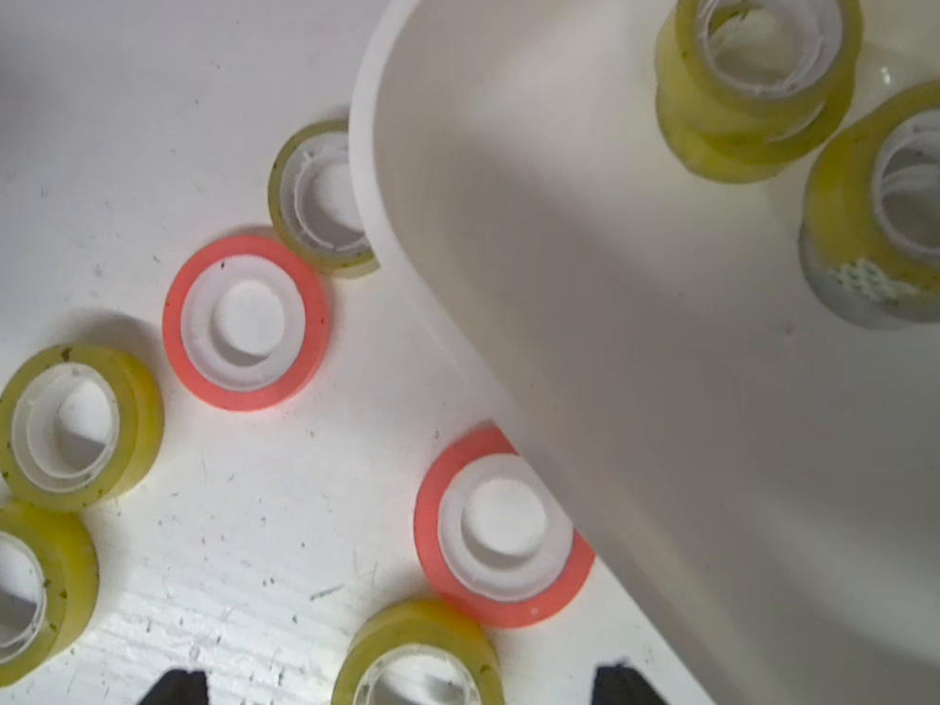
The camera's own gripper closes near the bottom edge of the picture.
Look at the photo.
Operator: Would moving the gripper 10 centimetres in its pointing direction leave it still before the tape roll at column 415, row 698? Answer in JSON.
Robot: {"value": false}
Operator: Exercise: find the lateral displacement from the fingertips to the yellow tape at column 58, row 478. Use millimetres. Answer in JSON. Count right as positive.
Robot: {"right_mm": -103}
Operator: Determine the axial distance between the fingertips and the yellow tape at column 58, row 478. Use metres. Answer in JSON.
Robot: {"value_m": 0.090}
